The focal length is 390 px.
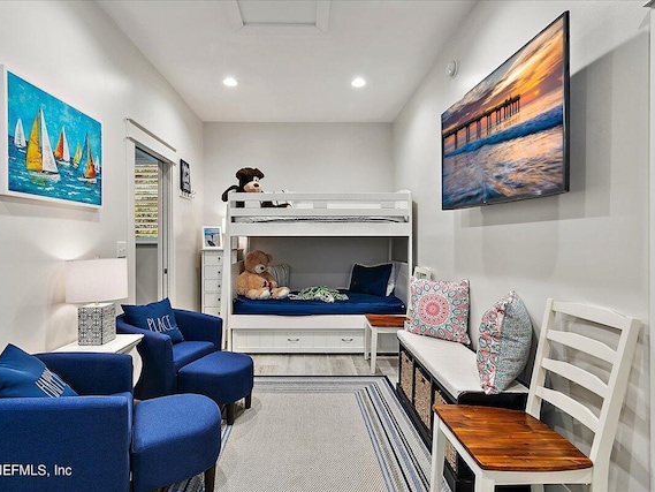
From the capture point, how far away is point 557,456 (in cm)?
138

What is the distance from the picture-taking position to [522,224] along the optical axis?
2.02 meters

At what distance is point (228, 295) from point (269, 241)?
4.31 ft

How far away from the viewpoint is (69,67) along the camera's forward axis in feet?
7.30

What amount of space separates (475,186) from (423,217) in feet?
4.78

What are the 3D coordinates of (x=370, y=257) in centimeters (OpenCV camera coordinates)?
(56, 15, 518)

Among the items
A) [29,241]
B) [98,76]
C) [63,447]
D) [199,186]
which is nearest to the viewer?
[63,447]

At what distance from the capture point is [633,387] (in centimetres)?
132

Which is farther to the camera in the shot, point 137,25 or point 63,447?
point 137,25

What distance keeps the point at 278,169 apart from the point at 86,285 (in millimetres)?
3414

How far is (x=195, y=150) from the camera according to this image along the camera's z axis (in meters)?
4.74

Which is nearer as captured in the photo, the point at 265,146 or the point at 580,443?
the point at 580,443

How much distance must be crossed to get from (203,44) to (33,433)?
2823mm

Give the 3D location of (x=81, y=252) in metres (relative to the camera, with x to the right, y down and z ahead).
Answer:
(-1.52, 0.04, 2.34)

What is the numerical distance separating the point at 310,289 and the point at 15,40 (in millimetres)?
3453

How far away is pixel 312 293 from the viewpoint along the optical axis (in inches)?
175

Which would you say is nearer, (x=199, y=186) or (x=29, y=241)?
(x=29, y=241)

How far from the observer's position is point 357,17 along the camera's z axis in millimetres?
2691

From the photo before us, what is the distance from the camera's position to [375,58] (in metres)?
3.32

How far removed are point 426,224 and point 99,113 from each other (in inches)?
110

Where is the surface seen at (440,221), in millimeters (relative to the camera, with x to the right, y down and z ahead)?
(946, -203, 3299)

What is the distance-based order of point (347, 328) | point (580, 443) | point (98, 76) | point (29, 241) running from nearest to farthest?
point (580, 443) → point (29, 241) → point (98, 76) → point (347, 328)

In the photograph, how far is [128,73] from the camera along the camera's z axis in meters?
2.96
